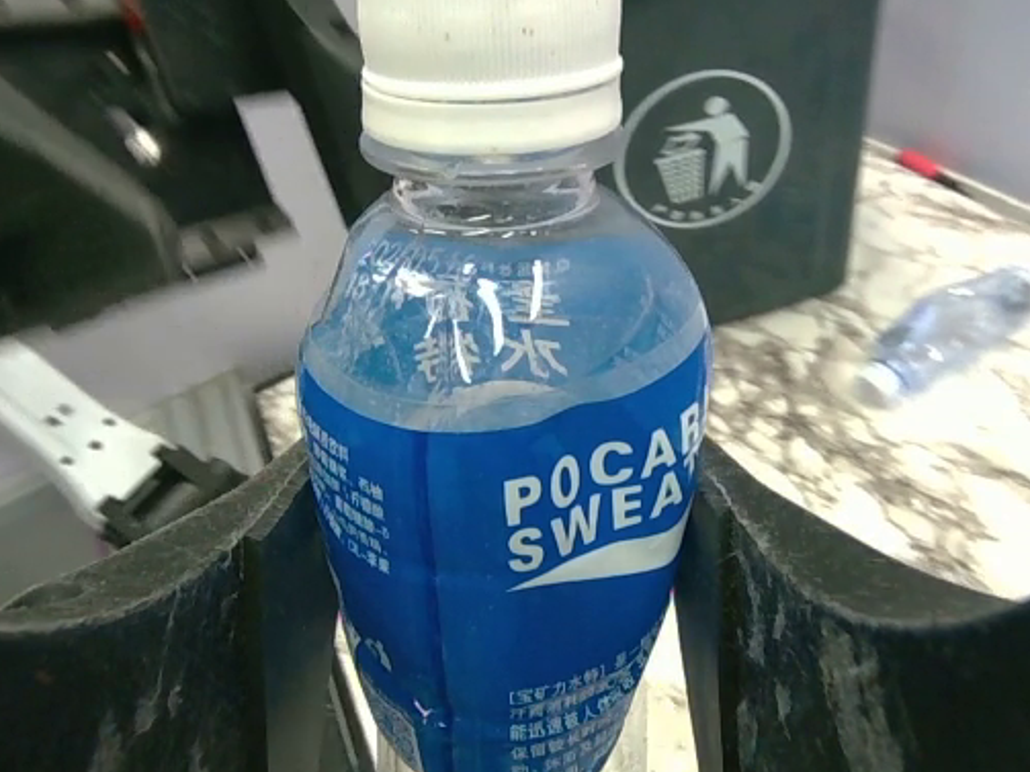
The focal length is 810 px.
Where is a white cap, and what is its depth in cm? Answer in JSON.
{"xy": [486, 25], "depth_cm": 8.3}
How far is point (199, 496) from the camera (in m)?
0.532
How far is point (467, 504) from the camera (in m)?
0.091
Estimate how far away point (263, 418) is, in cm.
78.1
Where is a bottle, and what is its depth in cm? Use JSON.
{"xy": [504, 369], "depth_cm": 8.9}
